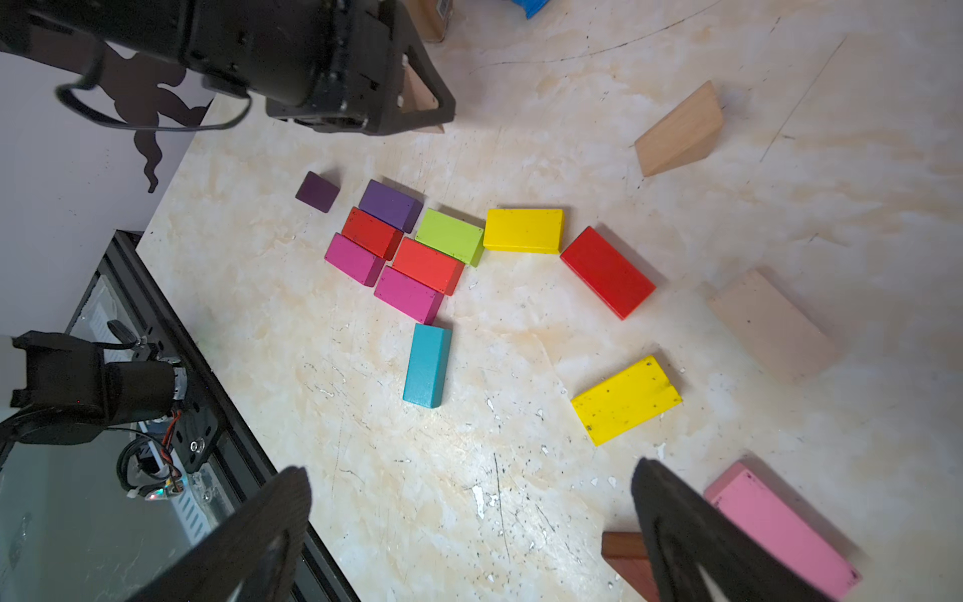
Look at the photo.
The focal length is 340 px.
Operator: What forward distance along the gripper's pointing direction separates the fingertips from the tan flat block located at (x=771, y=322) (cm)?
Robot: 10.7 cm from the fingertips.
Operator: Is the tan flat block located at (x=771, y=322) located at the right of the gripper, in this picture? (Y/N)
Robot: Y.
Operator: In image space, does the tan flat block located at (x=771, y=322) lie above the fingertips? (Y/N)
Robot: Y.
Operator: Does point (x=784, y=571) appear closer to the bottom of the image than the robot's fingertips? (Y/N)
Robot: Y.
